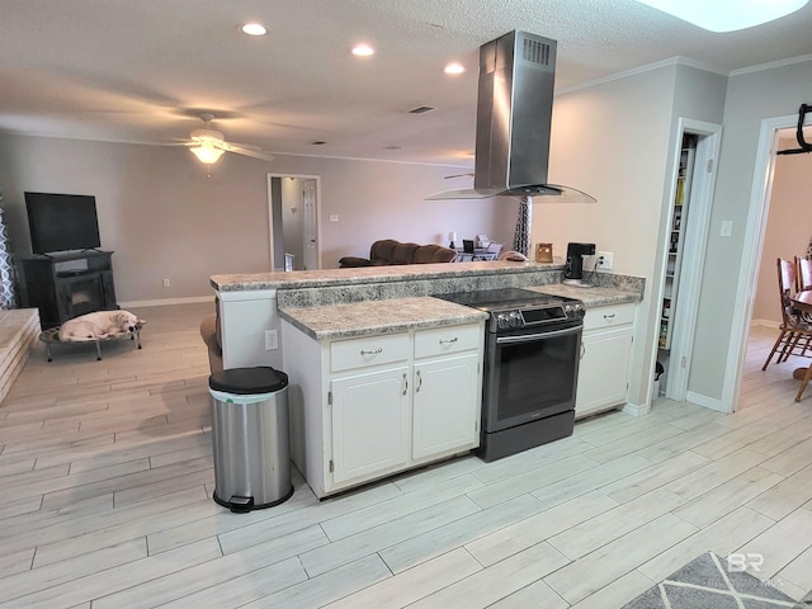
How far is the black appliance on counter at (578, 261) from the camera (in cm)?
356.1
